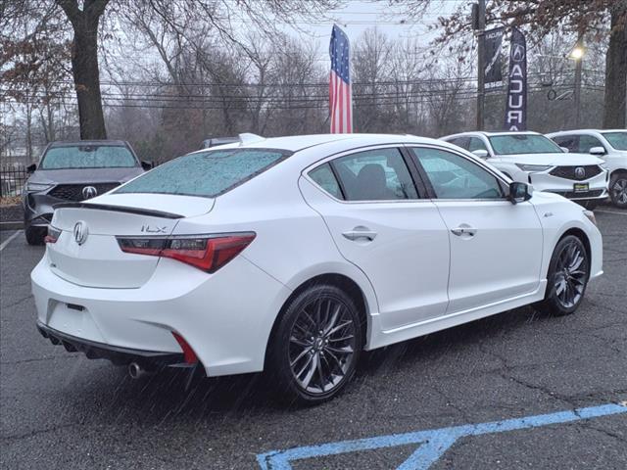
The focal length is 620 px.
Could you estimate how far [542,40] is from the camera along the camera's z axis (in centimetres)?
1961

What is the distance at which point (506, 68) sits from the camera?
23.8 meters

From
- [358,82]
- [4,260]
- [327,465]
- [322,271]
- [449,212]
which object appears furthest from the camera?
[358,82]

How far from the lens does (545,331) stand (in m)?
4.89

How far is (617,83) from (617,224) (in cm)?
912

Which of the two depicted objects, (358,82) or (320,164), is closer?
(320,164)

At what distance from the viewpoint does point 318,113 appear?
35281 millimetres

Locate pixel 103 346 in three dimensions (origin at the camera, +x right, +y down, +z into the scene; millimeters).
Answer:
(-1078, 571, 3168)

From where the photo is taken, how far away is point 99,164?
34.9 feet

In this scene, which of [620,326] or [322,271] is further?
[620,326]

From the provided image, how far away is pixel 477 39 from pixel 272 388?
18.3 meters

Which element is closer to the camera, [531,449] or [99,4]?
[531,449]

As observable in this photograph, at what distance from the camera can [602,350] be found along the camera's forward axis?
14.5 ft

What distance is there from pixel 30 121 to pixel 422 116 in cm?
2693

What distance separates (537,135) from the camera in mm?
12914

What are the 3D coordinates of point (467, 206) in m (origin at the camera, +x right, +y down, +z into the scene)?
(1.10, -0.21, 4.41)

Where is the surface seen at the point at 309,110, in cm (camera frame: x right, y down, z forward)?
(-25, -709, 3506)

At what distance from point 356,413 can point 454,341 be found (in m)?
1.55

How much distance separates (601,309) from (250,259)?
3714 mm

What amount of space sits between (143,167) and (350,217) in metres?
7.80

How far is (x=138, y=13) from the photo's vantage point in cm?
1702

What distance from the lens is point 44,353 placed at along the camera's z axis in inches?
187

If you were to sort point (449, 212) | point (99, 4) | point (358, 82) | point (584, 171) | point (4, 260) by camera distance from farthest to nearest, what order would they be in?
1. point (358, 82)
2. point (99, 4)
3. point (584, 171)
4. point (4, 260)
5. point (449, 212)
